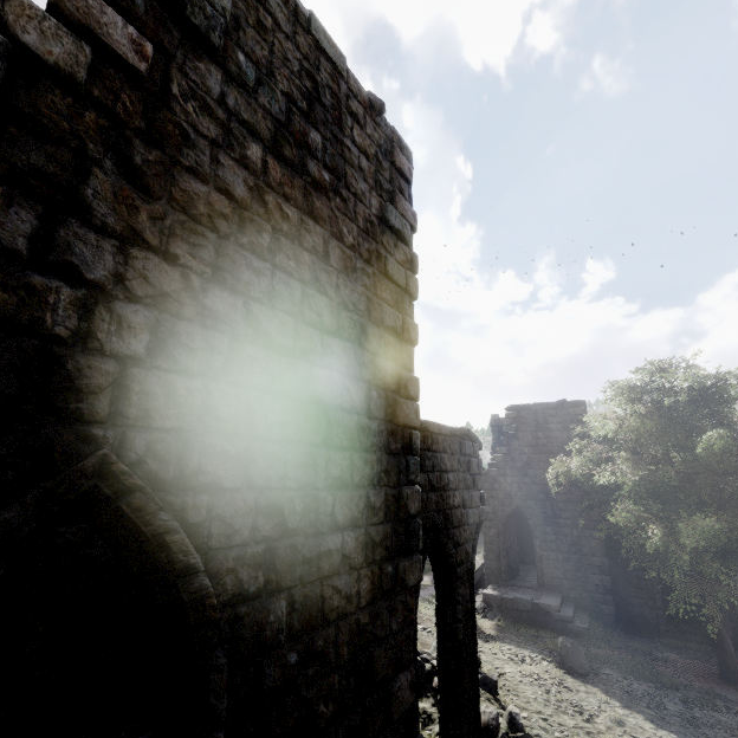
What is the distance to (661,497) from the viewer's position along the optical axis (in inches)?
536

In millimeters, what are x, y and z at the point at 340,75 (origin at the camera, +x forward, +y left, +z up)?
(5194, 403, 4056)

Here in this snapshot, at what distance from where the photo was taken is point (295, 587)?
3369 mm

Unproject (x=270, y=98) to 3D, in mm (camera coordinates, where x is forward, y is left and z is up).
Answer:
(3965, 1044, 2850)

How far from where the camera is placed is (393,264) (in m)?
5.61

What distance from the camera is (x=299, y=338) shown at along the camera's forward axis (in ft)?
12.6

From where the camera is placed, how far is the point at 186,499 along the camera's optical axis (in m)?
2.68

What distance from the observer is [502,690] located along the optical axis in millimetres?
11008

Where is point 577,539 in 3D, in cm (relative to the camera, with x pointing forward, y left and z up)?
(1958, -1072, -878)

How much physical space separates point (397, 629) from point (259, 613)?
7.42ft

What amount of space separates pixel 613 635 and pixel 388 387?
19083 millimetres

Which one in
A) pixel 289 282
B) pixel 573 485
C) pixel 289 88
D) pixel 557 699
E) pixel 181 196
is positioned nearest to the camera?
pixel 181 196

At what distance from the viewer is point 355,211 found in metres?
5.04

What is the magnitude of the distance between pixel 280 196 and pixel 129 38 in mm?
1565

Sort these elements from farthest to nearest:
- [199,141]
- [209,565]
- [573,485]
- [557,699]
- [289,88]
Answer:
1. [573,485]
2. [557,699]
3. [289,88]
4. [199,141]
5. [209,565]

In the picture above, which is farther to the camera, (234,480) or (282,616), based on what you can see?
(282,616)

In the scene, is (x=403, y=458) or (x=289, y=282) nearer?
(x=289, y=282)

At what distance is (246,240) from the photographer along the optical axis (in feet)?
11.3

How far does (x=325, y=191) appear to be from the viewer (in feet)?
15.0

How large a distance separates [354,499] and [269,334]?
2.05 meters

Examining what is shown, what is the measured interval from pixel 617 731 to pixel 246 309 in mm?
13658

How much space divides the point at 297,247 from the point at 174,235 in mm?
1367

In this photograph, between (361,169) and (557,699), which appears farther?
(557,699)
